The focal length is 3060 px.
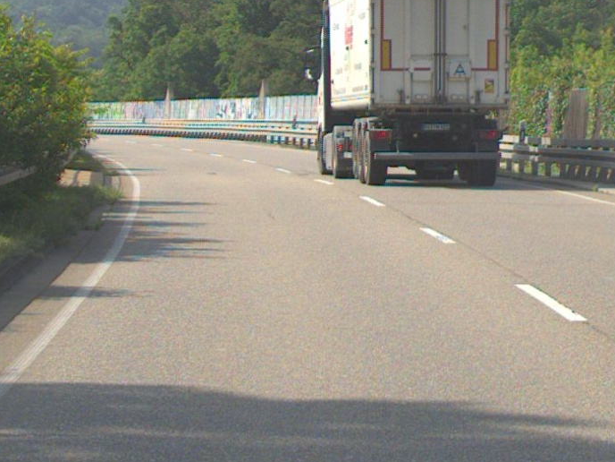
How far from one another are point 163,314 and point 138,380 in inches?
205

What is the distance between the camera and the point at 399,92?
5574cm

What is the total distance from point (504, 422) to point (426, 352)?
13.3 ft

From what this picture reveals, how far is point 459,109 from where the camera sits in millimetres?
62494

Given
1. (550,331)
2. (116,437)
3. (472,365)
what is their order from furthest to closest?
(550,331) → (472,365) → (116,437)

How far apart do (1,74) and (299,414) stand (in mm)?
15624

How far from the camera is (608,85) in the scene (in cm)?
7877

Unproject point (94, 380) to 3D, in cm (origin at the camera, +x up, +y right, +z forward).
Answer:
(-83, -119, 1716)

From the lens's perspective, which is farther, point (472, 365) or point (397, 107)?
point (397, 107)

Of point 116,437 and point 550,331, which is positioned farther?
point 550,331

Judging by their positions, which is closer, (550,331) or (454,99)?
(550,331)

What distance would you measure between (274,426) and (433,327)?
6.60 m

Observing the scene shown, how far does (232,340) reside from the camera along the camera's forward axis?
1987 cm

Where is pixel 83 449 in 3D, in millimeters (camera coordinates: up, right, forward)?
(-972, -1002, 13782)

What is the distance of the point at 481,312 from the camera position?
23.0m

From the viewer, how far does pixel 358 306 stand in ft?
77.0

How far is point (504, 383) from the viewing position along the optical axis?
675 inches

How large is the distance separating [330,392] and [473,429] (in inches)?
73.8

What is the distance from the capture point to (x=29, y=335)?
20478mm

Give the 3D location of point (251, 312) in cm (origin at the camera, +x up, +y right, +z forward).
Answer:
(-60, -41, 2283)

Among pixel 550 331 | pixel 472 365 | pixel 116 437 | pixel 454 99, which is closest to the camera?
pixel 116 437

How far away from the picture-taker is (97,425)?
14794 mm

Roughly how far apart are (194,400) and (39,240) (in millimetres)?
12803
